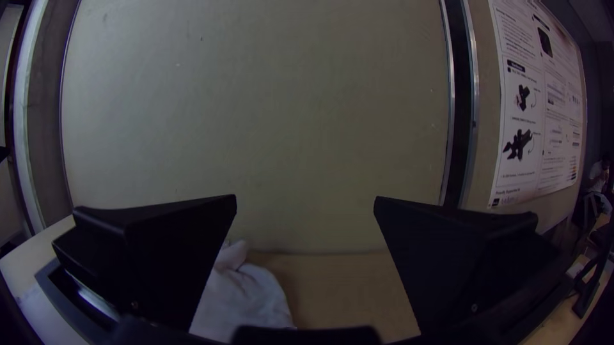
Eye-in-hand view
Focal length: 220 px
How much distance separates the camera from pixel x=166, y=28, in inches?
about 18.8 inches
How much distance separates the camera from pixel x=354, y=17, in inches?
about 18.6 inches
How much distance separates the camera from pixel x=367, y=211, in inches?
about 20.8 inches
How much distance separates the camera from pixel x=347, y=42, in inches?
about 18.9 inches
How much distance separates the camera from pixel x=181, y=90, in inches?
about 19.7 inches
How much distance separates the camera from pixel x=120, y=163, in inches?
about 20.8 inches
